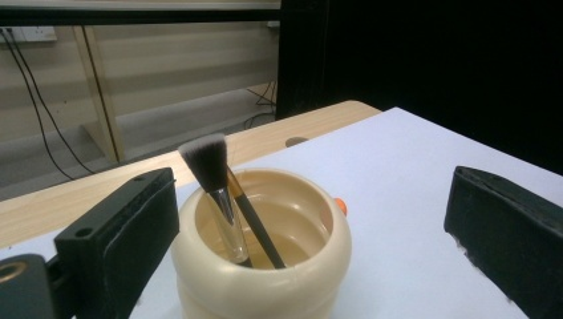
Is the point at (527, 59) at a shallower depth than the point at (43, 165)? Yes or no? Yes
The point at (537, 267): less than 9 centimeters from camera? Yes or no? Yes
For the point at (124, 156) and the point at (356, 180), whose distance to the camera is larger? The point at (124, 156).
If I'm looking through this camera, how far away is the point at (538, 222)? 6.3 centimeters or so.
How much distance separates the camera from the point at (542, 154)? Depth: 75.1 centimeters.
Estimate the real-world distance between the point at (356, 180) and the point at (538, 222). I'd say 30.3 centimeters.
